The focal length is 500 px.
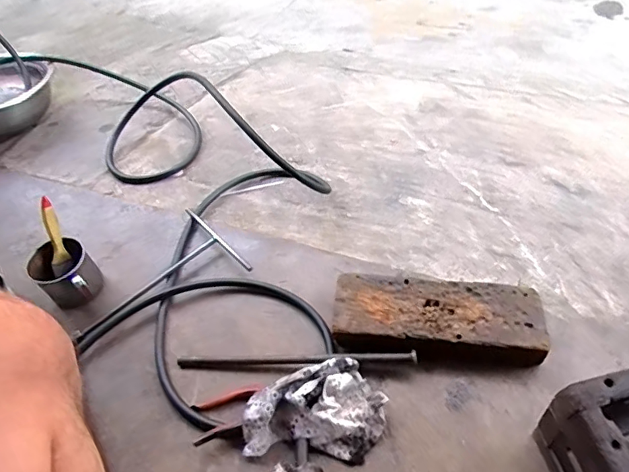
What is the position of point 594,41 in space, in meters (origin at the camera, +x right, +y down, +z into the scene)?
(0.982, -0.683, 1.702)

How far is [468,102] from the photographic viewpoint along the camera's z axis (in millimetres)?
1317

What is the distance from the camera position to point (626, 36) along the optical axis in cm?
172.4

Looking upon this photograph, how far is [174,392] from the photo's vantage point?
720 millimetres

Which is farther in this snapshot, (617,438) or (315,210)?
(315,210)

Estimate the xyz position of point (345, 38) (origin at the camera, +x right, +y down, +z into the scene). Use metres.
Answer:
(0.112, -0.712, 1.786)

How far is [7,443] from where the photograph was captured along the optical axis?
0.283 metres

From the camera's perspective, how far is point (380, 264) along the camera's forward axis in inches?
32.80

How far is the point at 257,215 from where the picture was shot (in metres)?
0.942

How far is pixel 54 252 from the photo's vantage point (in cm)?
80.3

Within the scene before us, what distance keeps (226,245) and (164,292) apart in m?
0.130

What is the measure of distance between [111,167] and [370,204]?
0.560 m

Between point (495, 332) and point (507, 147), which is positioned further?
point (507, 147)

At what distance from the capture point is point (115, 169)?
1.068 m

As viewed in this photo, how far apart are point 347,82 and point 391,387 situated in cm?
97.3

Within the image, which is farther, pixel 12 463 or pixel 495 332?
pixel 495 332

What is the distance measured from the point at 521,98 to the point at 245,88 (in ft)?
2.475

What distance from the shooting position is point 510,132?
1156 millimetres

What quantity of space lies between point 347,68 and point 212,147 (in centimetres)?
60.6

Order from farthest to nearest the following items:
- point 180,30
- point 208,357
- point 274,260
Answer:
1. point 180,30
2. point 274,260
3. point 208,357

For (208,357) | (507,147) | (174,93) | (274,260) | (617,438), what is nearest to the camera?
(617,438)

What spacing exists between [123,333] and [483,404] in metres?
0.543

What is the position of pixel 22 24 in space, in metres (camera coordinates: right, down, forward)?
(-1.045, -0.759, 1.819)
